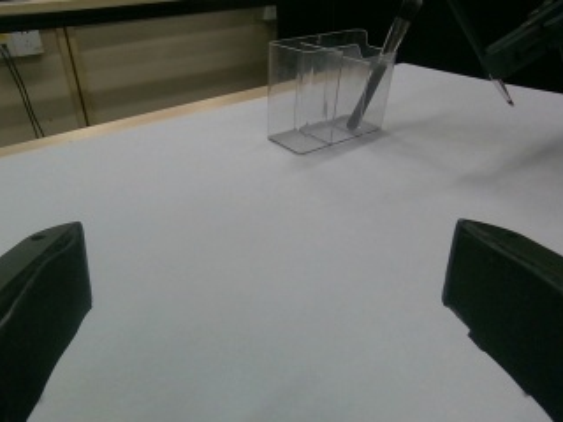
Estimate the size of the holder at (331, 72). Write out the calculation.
True size ≈ 12.2 cm
Opposite edges: (330, 34), (330, 145)
Size in the image = 145 − 34 = 111 px
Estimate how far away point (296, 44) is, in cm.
38.8
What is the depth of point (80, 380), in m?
0.186
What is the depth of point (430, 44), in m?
0.988
